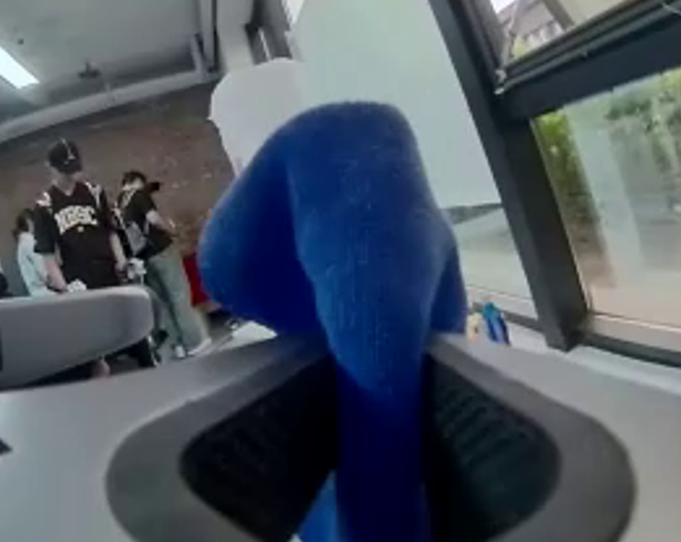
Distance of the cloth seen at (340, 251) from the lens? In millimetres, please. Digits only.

94

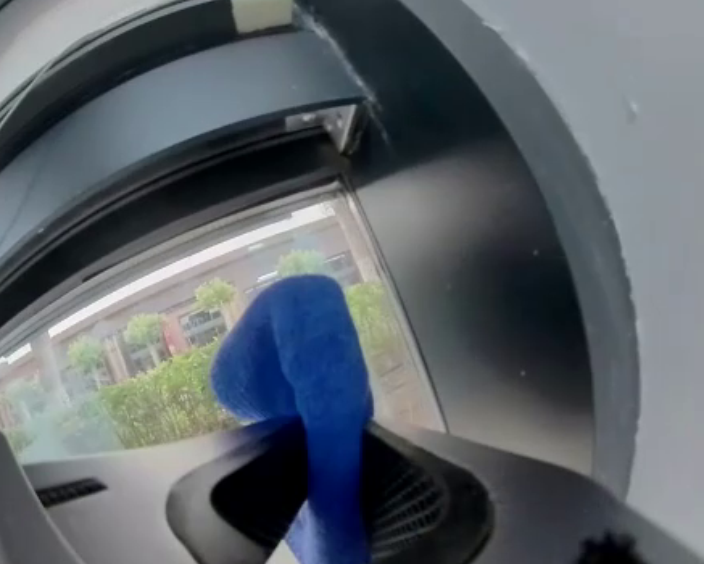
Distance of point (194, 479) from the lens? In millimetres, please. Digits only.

46

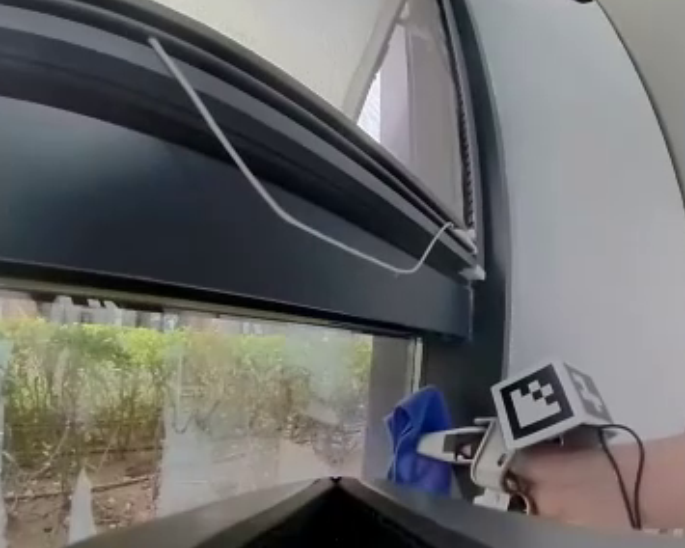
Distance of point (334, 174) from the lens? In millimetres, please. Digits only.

179

